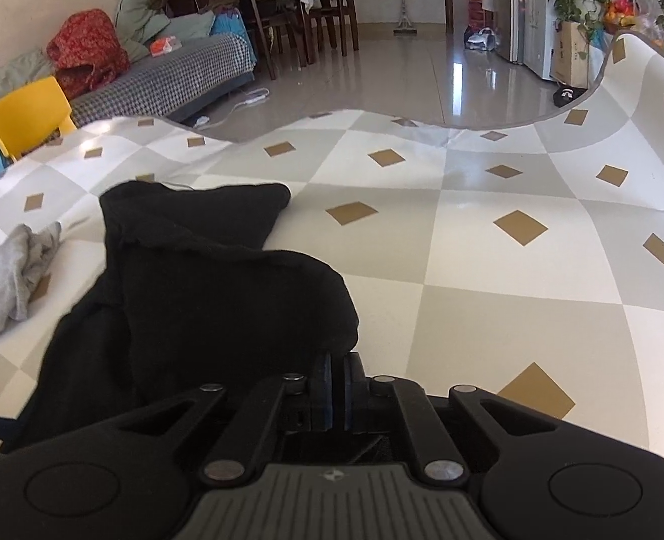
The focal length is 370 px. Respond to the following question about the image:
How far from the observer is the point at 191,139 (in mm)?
850

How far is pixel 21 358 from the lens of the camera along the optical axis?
27.6 cm

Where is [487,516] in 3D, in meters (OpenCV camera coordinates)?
(0.024, 0.038, 0.044)

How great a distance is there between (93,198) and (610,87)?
1015 millimetres

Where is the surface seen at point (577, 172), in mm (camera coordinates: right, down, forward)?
(366, -146, 457)

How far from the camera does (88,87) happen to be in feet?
3.476

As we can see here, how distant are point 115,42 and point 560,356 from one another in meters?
1.844

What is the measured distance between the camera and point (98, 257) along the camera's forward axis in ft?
1.268

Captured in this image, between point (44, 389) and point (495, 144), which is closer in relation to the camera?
point (44, 389)

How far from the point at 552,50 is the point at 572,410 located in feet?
7.607

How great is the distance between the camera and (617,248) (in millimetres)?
292

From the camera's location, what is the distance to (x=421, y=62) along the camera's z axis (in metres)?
2.362

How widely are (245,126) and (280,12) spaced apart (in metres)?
1.201

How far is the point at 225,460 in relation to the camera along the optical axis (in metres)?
0.058

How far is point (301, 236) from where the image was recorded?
36.2cm

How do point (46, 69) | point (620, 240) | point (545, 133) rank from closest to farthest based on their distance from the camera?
point (620, 240) → point (545, 133) → point (46, 69)

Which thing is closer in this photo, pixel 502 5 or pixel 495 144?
pixel 495 144

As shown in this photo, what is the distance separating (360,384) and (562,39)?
223.6 centimetres

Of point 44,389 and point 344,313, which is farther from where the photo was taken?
point 44,389

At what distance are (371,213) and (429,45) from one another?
3.363 m

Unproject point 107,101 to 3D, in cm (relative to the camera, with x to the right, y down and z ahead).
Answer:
(-78.3, -58.8, 103.8)

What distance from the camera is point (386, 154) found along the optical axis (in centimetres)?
54.3

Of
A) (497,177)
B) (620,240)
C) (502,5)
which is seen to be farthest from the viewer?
(502,5)
